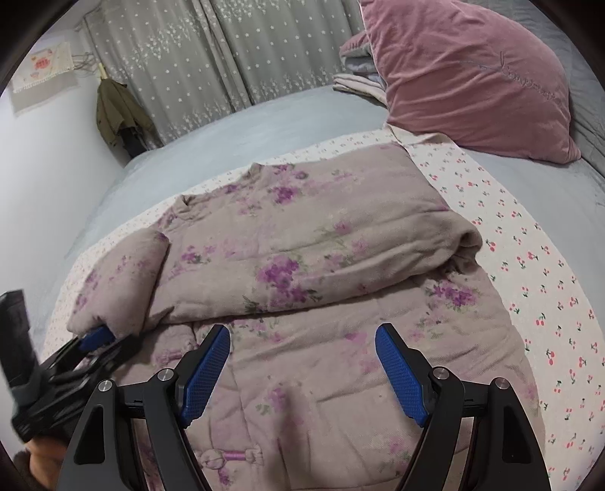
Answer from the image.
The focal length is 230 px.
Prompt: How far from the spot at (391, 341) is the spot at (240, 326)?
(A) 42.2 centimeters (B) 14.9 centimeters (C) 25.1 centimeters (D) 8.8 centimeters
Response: B

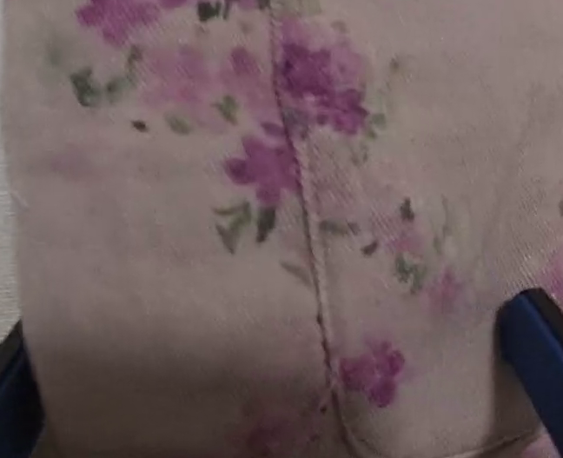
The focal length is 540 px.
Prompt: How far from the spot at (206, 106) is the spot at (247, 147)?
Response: 1.3 centimeters.

